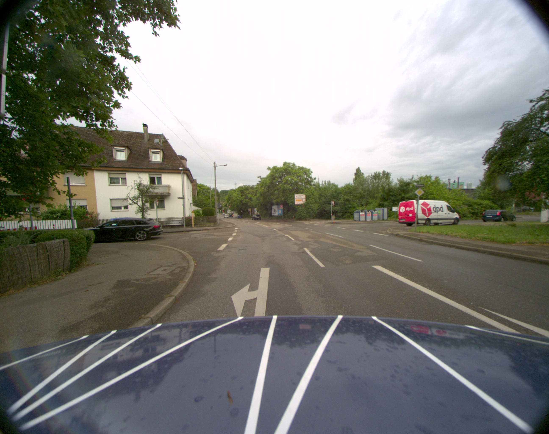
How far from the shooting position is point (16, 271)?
12.5ft

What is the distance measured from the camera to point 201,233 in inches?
679

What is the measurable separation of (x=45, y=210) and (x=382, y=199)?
127 ft

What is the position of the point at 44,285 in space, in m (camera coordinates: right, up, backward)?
(-5.16, -1.47, -4.30)

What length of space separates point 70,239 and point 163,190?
19000 mm

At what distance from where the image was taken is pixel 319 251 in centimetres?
855

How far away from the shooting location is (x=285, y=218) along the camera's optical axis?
133 ft

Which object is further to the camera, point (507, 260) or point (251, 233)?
point (251, 233)

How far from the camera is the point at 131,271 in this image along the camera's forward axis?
222 inches

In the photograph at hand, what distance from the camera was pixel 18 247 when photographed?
21.3 feet

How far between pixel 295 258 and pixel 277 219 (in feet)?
114

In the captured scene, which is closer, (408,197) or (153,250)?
(153,250)

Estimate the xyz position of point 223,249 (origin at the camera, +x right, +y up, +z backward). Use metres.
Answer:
(-2.53, -1.50, -9.46)

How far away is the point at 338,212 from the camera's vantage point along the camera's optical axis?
3785 centimetres

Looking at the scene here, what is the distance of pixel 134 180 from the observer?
21924mm

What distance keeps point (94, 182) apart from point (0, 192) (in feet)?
60.7

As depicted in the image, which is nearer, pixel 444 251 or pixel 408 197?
pixel 444 251

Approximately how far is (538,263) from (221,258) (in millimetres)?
10327

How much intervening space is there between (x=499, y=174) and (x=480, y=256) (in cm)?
811

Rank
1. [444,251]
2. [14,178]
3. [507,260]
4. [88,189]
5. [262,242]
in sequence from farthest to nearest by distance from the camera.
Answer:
[88,189] > [262,242] > [444,251] > [507,260] > [14,178]

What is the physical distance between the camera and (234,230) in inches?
766

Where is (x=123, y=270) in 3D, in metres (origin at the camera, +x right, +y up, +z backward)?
(-4.59, -1.53, -5.80)

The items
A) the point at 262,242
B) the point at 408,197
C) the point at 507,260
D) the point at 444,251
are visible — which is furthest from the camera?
the point at 408,197
